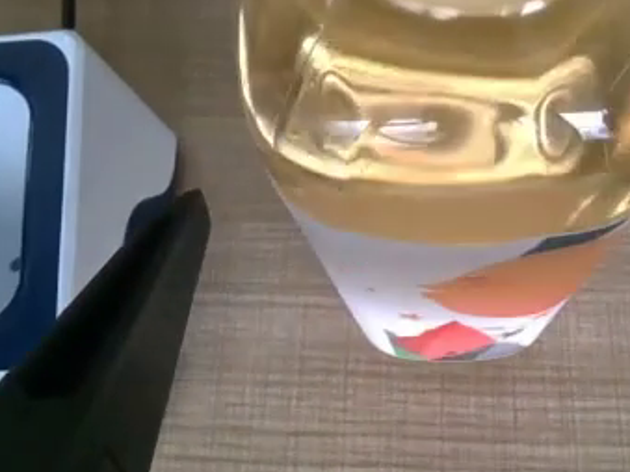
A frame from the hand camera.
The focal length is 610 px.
### Of the spot at [142, 75] and the spot at [417, 402], which lies nearer to the camera?
The spot at [417, 402].

### Find the distance between the spot at [170, 160] and the camera. (in cm) Round it. Write numbers in words.
Twenty centimetres.

### How long would a straight line from the spot at [170, 160] to the spot at [458, 389] be, in cm? Round it. Write numbers in words.
Twelve centimetres.

### depth from camera for the spot at [242, 342]
(in cm) Round it. Write numbers in words.
Twenty centimetres.

